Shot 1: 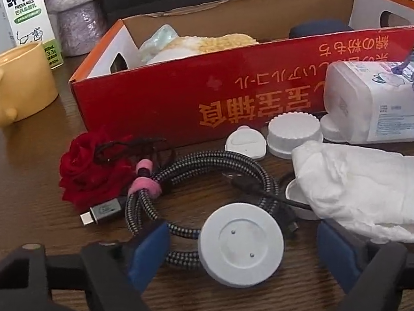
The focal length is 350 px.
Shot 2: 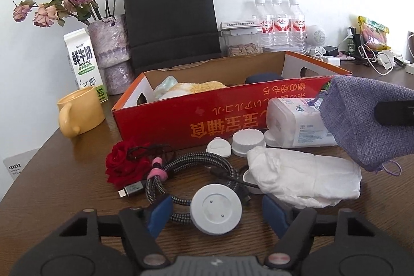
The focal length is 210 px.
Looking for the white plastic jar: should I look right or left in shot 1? Right
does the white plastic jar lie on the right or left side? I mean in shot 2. Right
